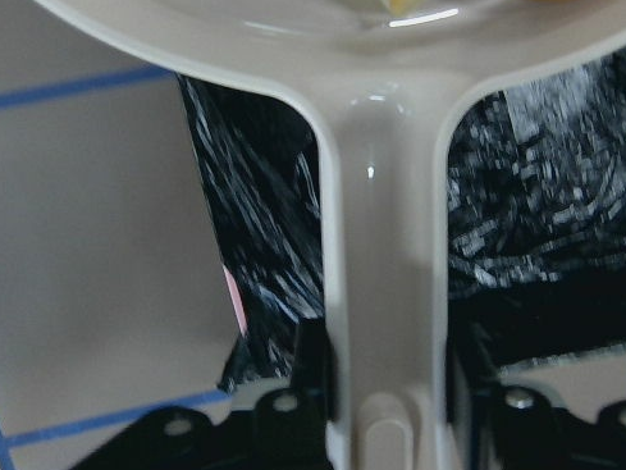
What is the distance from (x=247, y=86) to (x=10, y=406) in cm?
38.9

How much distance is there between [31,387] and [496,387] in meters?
0.402

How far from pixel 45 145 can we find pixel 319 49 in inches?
11.27

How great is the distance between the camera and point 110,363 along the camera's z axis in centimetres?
43.5

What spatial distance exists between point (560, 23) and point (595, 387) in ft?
1.210

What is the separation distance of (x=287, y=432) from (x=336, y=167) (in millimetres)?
65

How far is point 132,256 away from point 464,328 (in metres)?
0.316

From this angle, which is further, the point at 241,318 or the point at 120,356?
the point at 120,356

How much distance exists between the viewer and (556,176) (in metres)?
0.385

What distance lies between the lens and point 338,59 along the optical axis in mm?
170

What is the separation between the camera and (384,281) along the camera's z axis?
149 mm

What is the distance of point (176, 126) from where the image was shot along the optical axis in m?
0.403

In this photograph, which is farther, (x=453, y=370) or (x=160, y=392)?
(x=160, y=392)

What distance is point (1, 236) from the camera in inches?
16.35

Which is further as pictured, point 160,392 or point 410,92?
point 160,392

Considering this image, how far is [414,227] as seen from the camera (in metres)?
0.147

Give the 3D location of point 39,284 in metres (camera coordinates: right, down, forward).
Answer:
(-0.188, 0.034, 0.423)

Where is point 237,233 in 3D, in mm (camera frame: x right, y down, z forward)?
(-41, -1, 331)

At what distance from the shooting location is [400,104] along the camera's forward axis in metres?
0.147

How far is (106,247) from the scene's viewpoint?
41.9 centimetres

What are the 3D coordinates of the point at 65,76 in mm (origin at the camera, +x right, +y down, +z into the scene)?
(-160, -103, 394)

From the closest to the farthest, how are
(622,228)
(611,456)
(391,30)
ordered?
(611,456) → (391,30) → (622,228)

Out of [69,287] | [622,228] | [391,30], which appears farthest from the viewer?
[69,287]
